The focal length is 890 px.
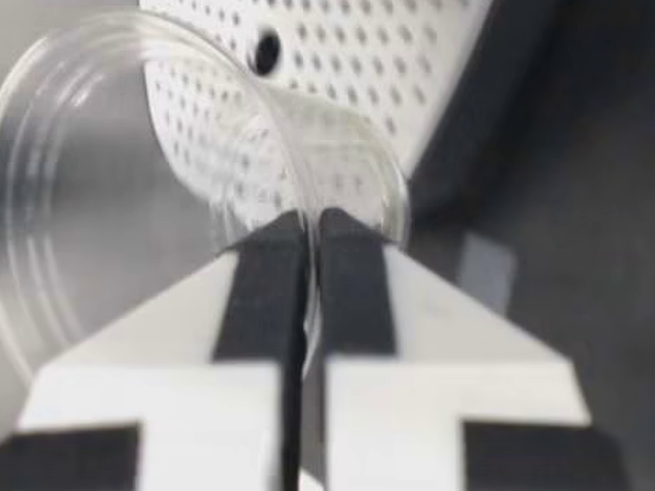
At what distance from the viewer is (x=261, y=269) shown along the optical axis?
0.096 meters

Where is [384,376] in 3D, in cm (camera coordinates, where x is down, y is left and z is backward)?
(1.0, -0.4, -6.9)

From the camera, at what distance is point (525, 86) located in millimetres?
262

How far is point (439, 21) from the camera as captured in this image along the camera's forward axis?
24.5cm

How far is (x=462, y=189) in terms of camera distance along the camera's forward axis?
0.280 meters

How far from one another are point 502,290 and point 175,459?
0.218 m

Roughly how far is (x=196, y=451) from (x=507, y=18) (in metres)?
0.199

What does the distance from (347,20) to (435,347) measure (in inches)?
8.29

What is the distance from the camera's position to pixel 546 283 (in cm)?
25.8

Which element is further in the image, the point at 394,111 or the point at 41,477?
the point at 394,111

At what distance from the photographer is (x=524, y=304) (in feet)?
0.865

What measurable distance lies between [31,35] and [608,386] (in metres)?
0.381

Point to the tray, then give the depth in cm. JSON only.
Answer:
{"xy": [344, 32], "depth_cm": 27.2}

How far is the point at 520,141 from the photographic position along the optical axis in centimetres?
26.4

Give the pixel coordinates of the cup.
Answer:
[120, 216]

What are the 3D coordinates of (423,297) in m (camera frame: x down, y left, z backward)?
(0.005, -0.009, -0.086)

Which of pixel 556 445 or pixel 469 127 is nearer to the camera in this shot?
pixel 556 445

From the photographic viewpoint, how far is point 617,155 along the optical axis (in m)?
0.241

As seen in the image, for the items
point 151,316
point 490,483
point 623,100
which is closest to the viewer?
point 490,483
